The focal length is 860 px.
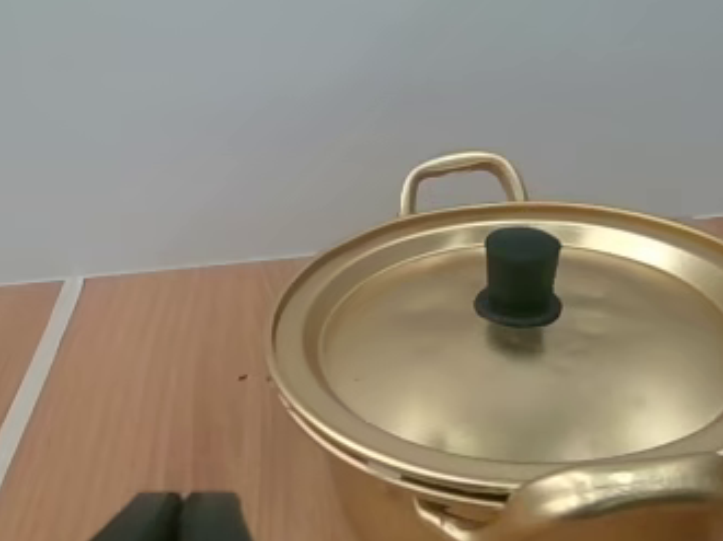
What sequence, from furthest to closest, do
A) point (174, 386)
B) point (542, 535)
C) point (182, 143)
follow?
1. point (182, 143)
2. point (174, 386)
3. point (542, 535)

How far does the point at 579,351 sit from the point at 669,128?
25.7 centimetres

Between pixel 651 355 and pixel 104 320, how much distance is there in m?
0.29

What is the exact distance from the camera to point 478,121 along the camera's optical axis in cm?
46.9

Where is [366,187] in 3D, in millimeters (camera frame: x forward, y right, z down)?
(483, 2, -46)

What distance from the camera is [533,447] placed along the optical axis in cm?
23.3

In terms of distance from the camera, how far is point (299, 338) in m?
0.29

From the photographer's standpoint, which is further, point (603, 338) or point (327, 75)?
point (327, 75)

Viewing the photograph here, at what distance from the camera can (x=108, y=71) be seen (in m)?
0.44

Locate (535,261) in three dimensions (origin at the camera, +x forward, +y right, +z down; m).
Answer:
(0.266, 0.052, -0.002)

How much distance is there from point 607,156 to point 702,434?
281 millimetres

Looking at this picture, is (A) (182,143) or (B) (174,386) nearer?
(B) (174,386)

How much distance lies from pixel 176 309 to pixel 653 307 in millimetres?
259

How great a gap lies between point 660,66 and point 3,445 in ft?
1.23

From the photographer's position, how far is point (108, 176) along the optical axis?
468mm

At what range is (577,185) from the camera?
1.613 ft

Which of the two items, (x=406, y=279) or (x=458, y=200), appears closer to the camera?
(x=406, y=279)

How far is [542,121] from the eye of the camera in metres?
0.47

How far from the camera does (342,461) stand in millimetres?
243

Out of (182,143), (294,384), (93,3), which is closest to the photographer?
(294,384)

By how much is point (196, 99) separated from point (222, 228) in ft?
0.25

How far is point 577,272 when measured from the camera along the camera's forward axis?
0.31m

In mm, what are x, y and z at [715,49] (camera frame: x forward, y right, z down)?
(460, 179, -113)
